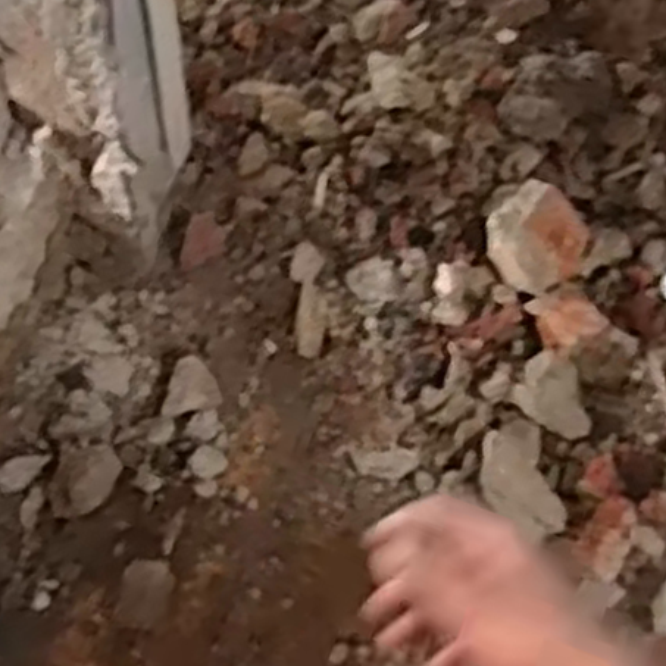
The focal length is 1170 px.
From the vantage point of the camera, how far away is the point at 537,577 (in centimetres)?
55.4

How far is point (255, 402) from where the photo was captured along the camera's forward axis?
0.962m

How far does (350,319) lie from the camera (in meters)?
0.956

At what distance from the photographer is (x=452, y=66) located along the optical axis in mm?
983

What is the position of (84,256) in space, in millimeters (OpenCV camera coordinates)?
(-204, -64, 957)

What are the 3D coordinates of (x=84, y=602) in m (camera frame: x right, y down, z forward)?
(-0.183, 0.196, 0.874)

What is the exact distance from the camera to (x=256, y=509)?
3.003 feet

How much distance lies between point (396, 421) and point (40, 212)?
0.321 meters

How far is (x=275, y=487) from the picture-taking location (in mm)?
926

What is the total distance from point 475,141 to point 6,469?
46.2 cm

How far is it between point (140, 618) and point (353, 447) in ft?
0.685

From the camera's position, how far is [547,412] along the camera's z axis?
94.5cm

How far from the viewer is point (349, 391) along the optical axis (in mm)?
952

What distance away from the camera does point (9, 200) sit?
848mm

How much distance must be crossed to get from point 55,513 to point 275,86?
395 millimetres

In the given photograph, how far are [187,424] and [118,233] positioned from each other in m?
0.161

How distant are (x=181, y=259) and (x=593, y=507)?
1.267ft

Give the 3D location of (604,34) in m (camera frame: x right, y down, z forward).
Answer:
(0.240, -0.263, 1.010)
